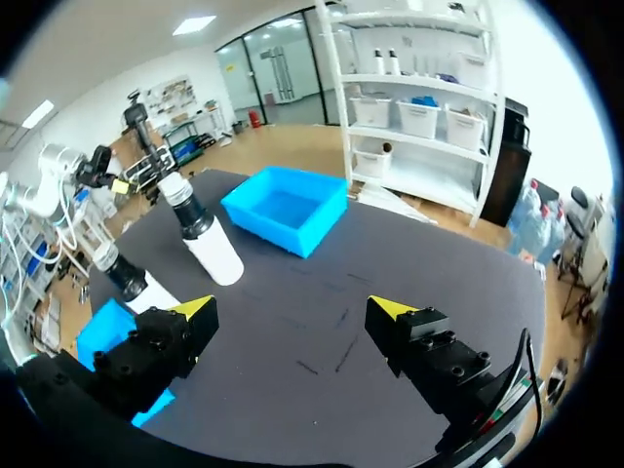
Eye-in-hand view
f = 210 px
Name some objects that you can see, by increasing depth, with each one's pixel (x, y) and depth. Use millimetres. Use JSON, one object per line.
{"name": "white black bottle", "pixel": [203, 233], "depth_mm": 271}
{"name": "blue plastic bin", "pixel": [293, 210], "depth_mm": 470}
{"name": "white bottle", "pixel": [380, 64], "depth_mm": 946}
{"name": "white storage bin", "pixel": [417, 120], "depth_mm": 1008}
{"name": "white metal shelf", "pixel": [363, 78], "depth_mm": 1081}
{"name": "white metal shelf", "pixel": [392, 135], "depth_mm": 1195}
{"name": "white storage bin", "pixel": [369, 111], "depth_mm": 1233}
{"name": "white metal shelf", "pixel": [421, 179], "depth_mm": 1425}
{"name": "white storage bin", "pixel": [369, 163], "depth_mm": 1486}
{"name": "red fire extinguisher", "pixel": [253, 117], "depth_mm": 3890}

